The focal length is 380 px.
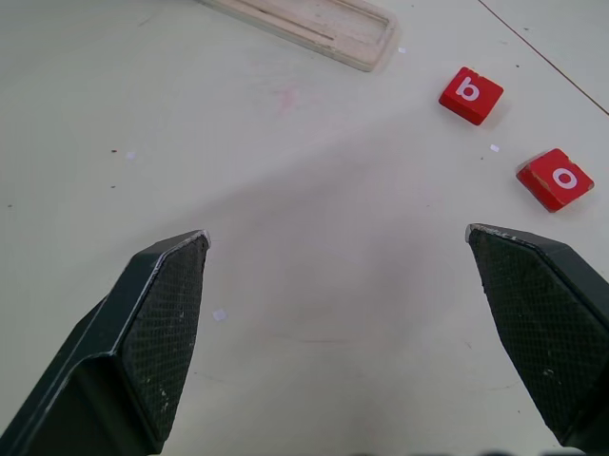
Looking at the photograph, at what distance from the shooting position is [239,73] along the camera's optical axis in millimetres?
231

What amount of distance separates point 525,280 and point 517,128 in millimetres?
193

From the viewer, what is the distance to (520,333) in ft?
0.259

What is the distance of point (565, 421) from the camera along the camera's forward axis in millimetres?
67

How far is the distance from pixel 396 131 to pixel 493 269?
149 mm

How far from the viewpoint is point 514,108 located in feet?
0.787

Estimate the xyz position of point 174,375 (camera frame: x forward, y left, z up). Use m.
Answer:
(0.075, 0.025, -0.030)

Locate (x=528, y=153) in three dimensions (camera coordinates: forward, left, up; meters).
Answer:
(0.224, -0.138, 0.045)

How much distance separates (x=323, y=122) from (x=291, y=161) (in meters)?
0.035

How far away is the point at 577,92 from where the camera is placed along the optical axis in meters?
0.253

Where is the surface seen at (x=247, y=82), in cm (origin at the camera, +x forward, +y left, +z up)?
(22.8, 3.2, 8.9)

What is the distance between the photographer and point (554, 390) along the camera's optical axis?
0.069 metres

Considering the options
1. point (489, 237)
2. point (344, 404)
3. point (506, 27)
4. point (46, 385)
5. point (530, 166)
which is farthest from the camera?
point (506, 27)

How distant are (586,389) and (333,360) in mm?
102

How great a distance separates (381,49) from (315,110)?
0.075m

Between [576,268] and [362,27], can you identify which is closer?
[576,268]

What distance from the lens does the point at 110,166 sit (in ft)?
0.629

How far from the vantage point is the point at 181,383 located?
0.078 meters

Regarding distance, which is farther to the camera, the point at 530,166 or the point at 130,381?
the point at 530,166

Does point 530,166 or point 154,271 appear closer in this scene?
point 154,271

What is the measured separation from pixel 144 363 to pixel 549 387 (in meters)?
0.074

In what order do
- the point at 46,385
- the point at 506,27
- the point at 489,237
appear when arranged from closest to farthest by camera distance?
the point at 46,385 → the point at 489,237 → the point at 506,27

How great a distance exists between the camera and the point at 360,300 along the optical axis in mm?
166
